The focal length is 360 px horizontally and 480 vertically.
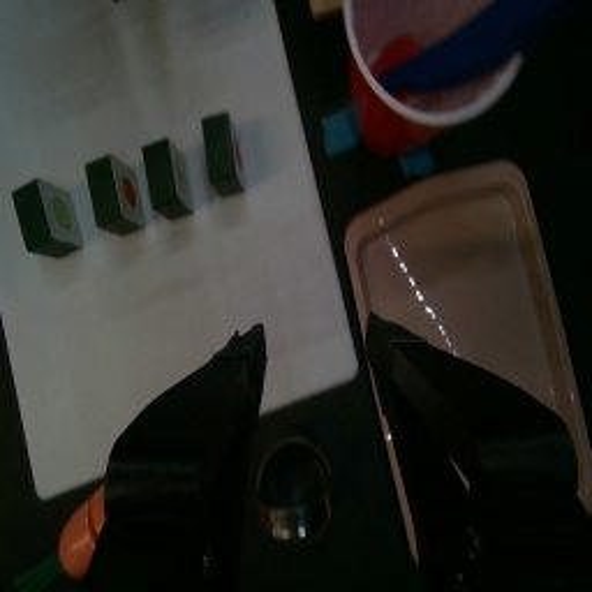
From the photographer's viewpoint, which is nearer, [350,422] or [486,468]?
[486,468]

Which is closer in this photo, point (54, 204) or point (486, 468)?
point (486, 468)

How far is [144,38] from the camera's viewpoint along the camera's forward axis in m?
0.29

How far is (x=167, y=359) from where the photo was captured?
0.29 m

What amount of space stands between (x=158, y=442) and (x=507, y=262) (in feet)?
0.95

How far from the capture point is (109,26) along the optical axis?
29.5 centimetres

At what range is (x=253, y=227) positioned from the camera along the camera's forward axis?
288 mm

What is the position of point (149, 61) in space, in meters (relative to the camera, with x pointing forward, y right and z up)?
(0.293, -0.122, 0.145)

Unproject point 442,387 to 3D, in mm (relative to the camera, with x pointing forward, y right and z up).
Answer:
(88, 35, -16)

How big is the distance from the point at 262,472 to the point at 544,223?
0.853 feet

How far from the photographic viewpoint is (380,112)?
0.22m

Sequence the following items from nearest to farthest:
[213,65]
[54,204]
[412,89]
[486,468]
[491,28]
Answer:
[486,468]
[491,28]
[412,89]
[54,204]
[213,65]

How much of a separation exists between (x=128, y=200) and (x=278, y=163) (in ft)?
0.38

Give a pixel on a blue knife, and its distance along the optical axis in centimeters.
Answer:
(461, 42), 20.2 centimeters

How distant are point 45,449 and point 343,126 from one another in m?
0.31

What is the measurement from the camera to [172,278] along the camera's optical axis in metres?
0.29

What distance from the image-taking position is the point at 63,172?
29.3cm

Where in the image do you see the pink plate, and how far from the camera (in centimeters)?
[475, 301], 28.3 centimeters

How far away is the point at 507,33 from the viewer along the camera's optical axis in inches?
7.04
